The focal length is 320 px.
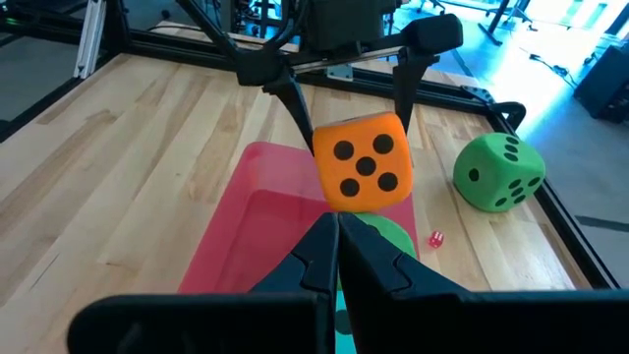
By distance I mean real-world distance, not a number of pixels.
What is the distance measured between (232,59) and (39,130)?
0.314 m

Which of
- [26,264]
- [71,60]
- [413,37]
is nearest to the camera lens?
[413,37]

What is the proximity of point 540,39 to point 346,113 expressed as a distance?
4.522 m

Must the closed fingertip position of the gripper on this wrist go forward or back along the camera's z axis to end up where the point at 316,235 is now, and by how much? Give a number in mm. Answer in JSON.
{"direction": "back", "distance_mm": 24}

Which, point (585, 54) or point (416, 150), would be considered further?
point (585, 54)

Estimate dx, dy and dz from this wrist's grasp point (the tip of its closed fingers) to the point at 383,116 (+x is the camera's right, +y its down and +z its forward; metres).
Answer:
(0.048, -0.067, 0.154)

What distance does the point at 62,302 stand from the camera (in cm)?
26.8

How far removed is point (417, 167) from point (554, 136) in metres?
2.595

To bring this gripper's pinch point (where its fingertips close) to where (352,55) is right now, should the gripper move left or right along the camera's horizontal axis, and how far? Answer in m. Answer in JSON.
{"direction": "right", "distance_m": 0.023}

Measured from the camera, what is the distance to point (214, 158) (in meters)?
0.427

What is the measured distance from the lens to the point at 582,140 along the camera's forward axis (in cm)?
244.1

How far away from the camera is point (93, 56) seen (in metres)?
0.536

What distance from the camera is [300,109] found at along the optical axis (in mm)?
282

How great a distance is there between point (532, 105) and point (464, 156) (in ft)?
9.637

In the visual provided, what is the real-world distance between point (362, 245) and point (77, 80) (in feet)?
1.998

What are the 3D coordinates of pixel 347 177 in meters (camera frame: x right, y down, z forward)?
(0.029, 0.002, 0.268)

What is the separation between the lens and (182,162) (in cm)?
41.3

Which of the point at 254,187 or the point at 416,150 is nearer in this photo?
the point at 254,187

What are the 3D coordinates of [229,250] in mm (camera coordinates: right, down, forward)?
(-86, 77, 330)

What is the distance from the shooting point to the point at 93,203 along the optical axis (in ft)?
1.132

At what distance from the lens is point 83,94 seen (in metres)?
0.485

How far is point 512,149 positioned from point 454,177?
0.082 metres

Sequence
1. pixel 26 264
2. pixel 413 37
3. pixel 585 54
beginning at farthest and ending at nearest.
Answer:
pixel 585 54
pixel 26 264
pixel 413 37

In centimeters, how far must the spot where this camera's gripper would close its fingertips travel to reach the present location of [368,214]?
16.6

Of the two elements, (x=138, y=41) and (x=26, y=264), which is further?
(x=138, y=41)

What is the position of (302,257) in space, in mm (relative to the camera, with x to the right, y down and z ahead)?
(-2, 18, 73)

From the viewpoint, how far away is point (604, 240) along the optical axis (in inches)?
65.52
